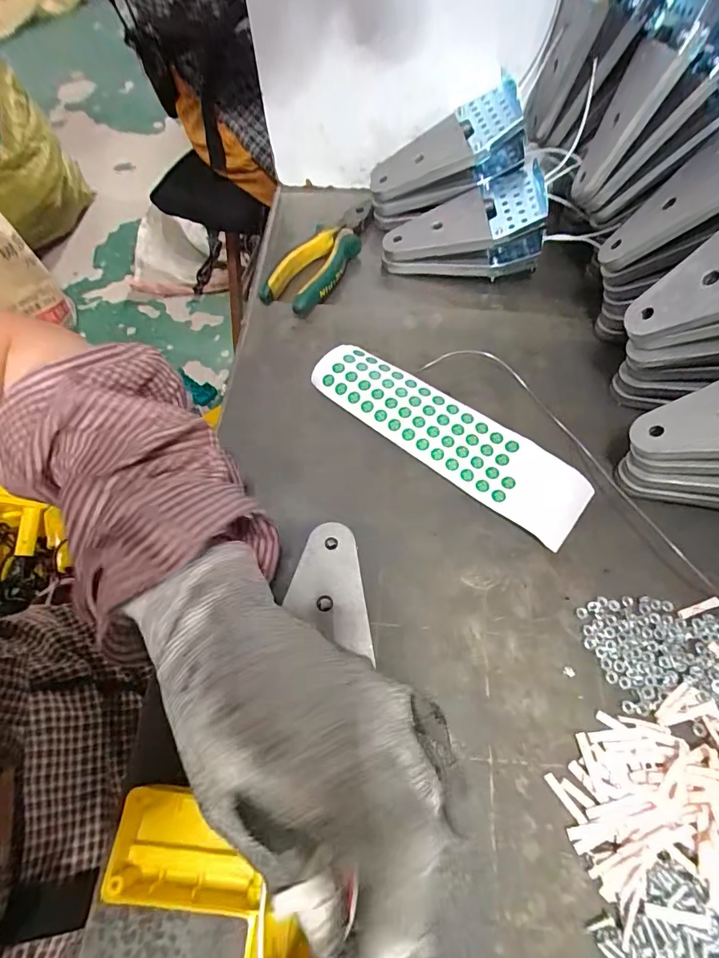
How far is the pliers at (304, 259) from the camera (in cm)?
41.9
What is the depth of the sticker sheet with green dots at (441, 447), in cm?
33.7
